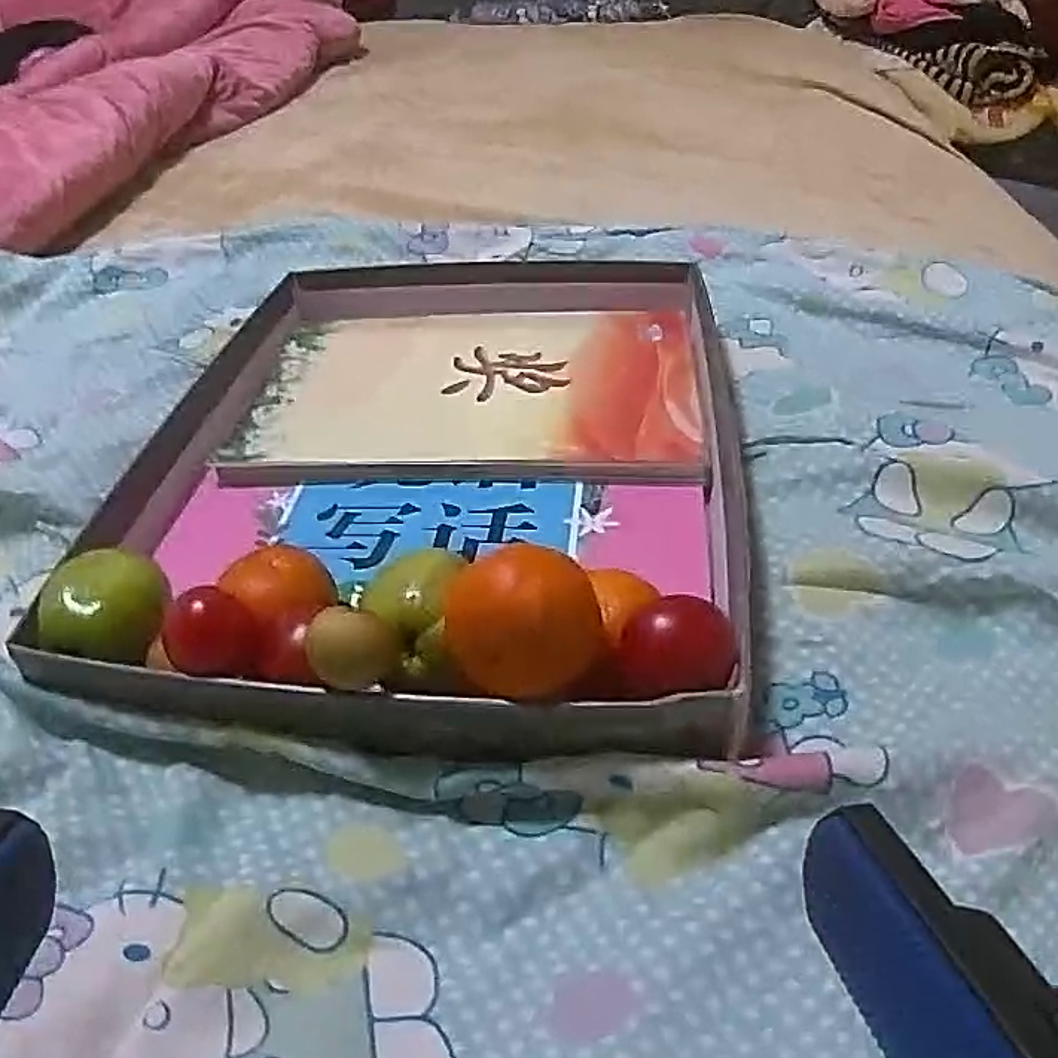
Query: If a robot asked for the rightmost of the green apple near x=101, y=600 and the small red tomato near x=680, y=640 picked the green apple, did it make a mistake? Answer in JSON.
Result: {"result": "yes"}
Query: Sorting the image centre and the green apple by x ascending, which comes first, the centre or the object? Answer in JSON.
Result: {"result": "the object"}
